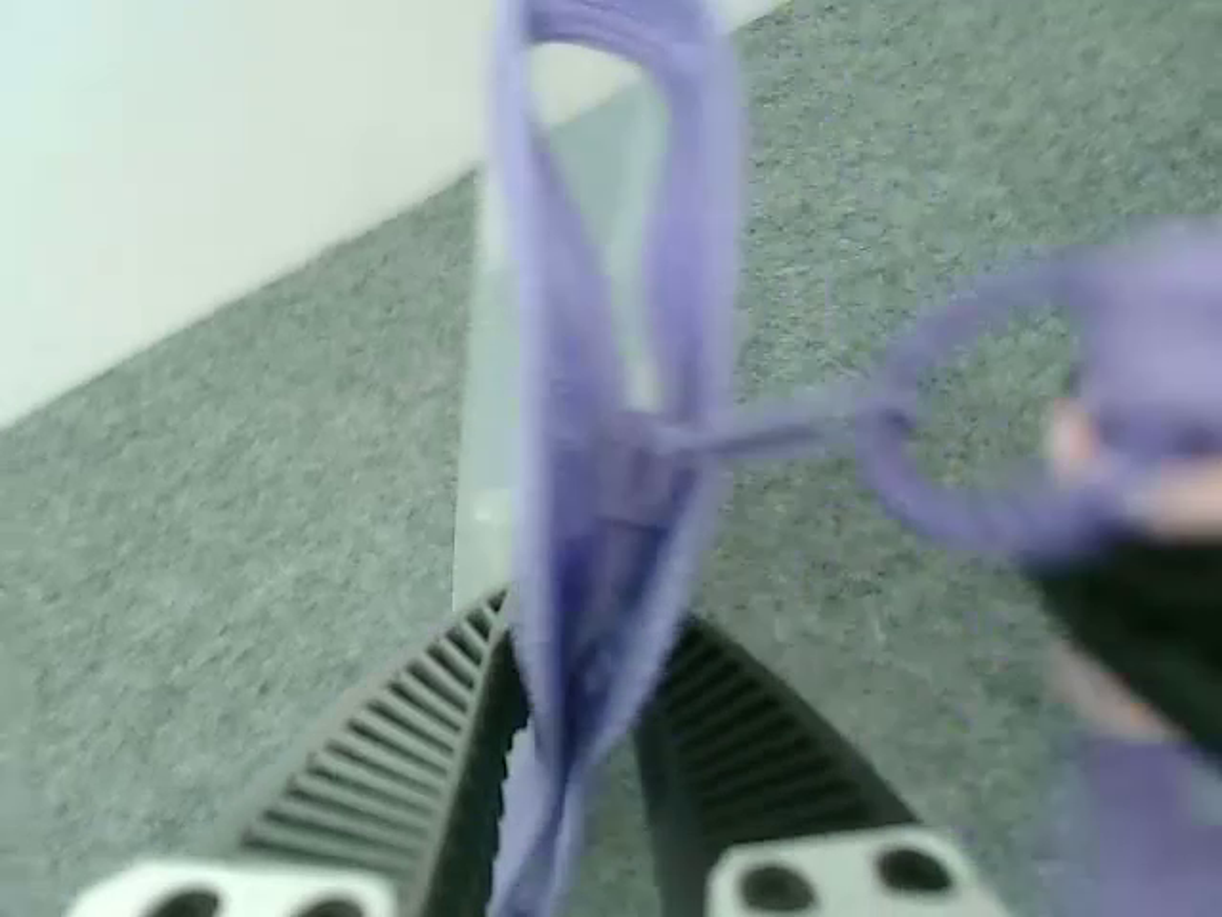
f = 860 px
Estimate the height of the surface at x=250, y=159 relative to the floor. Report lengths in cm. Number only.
5.9
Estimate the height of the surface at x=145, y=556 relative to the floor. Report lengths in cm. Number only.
0.0
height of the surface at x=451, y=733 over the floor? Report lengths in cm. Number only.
18.1
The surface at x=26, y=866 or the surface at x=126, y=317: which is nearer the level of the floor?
surface at x=26, y=866
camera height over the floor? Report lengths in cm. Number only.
27.1
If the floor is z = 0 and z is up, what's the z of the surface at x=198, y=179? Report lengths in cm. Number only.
6.2
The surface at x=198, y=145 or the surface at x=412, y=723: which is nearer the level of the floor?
surface at x=198, y=145
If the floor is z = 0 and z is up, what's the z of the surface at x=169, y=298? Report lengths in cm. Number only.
1.9
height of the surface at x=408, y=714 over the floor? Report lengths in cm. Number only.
18.0
